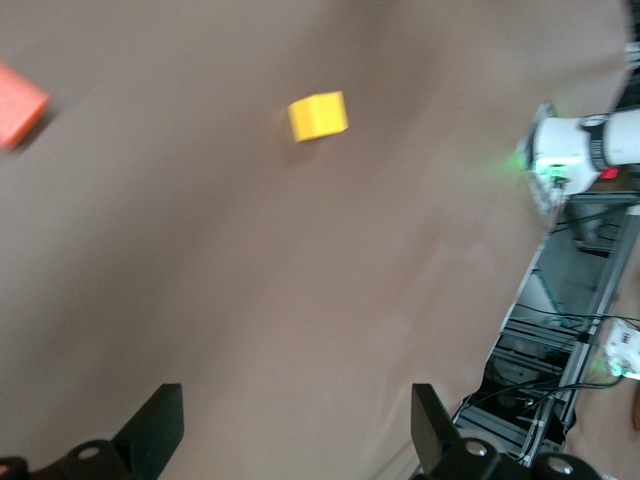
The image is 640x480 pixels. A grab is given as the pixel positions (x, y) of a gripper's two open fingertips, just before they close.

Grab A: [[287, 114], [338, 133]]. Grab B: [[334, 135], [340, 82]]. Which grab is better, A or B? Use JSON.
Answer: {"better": "A", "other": "slips"}

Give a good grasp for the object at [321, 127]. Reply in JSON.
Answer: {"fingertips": [[287, 109], [333, 139]]}

